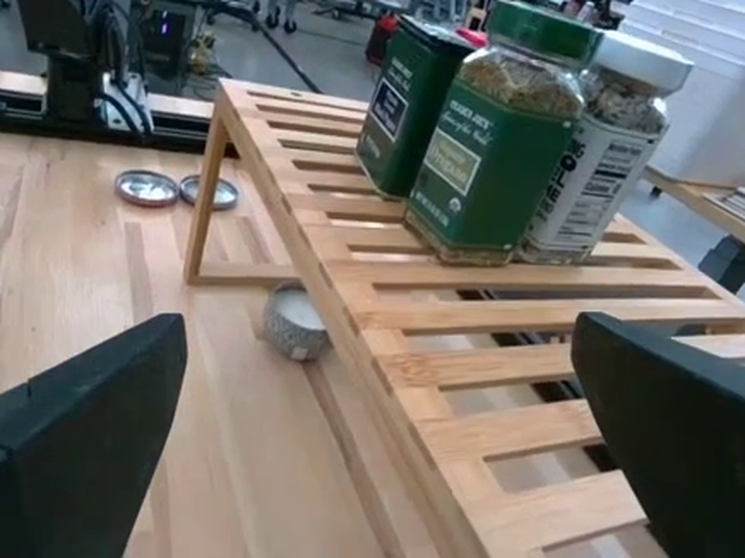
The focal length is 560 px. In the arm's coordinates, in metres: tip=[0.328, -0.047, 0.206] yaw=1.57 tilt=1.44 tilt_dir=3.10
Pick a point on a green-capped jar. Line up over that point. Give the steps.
Green-capped jar: pixel (512, 106)
Spot straight below the gripper: below the picture
Offset right in the picture: about 0.054 m
Offset up in the picture: about 0.127 m
Picture right, in the arm's axes = (cos(yaw), sin(yaw)) = (cos(1.57), sin(1.57)) = (0.001, 1.000)
Picture up, in the arm's axes = (-sin(yaw), cos(yaw)) = (-1.000, 0.001)
Move = offset right * picture right + offset up * picture up = 0.054 * (0.001, 1.000) + 0.127 * (-1.000, 0.001) = (-0.127, 0.054) m
Goal = tip + move = (0.328, -0.047) + (-0.127, 0.054) = (0.201, 0.007) m
Distance to move = sqrt((-0.127)^2 + 0.054^2) = 0.138 m
Lined up to begin with (within 0.02 m)? 0.138 >= 0.02, so no
